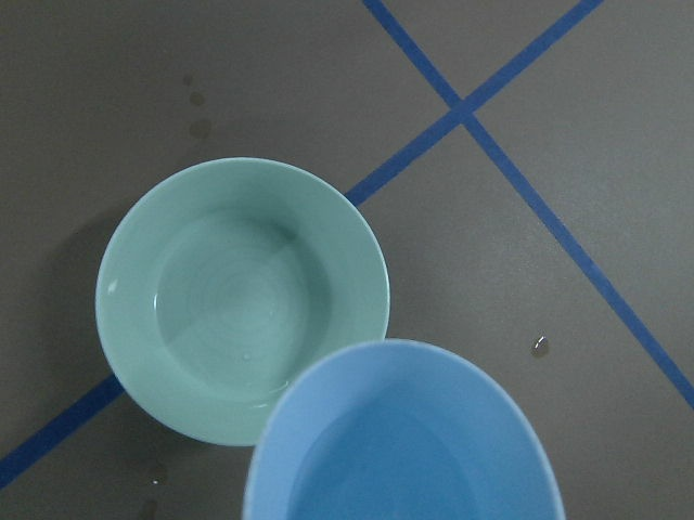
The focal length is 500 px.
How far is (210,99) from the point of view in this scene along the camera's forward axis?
265 mm

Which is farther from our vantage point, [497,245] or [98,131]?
[497,245]

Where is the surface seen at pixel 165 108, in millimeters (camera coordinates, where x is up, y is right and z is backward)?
(77, -94, -259)

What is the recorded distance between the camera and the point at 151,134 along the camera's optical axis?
0.836 ft

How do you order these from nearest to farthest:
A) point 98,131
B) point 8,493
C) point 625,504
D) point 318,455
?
point 318,455 → point 8,493 → point 98,131 → point 625,504

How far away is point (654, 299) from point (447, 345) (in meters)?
0.14

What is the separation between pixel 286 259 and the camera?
0.25 meters

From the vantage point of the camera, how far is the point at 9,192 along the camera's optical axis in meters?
0.23

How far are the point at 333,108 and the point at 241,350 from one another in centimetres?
14.1

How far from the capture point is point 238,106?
0.27 metres

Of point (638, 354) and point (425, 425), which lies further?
point (638, 354)

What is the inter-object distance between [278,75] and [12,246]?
0.16 metres

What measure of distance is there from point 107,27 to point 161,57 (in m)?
0.03

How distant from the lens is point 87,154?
0.25 m

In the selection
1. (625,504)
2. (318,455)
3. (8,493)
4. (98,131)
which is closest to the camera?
(318,455)

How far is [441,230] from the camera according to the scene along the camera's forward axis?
0.28 metres

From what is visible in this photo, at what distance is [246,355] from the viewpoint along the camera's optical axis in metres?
0.24

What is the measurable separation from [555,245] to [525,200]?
3.2 centimetres

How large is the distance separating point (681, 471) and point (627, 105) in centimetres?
23.2

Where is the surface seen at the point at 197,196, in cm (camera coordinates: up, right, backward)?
(2.8, -6.8, -22.6)

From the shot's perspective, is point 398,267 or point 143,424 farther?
point 398,267

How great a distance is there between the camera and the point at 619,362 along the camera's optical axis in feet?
0.98

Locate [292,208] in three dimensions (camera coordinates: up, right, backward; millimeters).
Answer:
(24, -27, -243)
